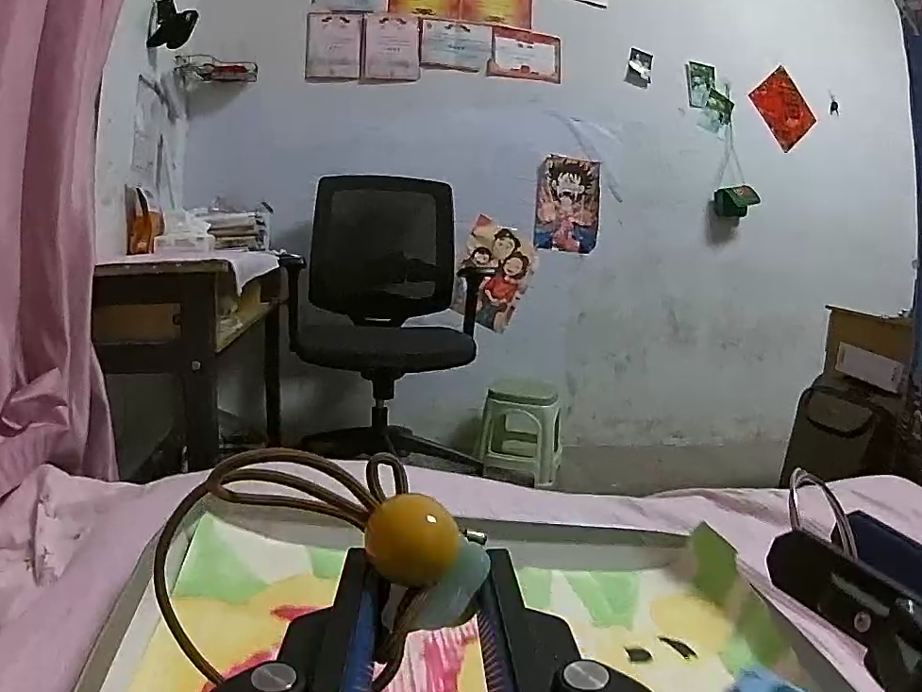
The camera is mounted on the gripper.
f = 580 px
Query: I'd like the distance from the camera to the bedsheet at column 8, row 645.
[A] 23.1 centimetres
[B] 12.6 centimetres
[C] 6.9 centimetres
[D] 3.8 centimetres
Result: A
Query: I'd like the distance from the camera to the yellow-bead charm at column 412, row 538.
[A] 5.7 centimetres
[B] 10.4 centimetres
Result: B
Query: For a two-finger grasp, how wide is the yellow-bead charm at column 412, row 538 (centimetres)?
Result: 1.8 centimetres
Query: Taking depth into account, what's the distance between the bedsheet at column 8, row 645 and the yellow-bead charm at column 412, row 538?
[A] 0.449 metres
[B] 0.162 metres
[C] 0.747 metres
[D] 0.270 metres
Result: D
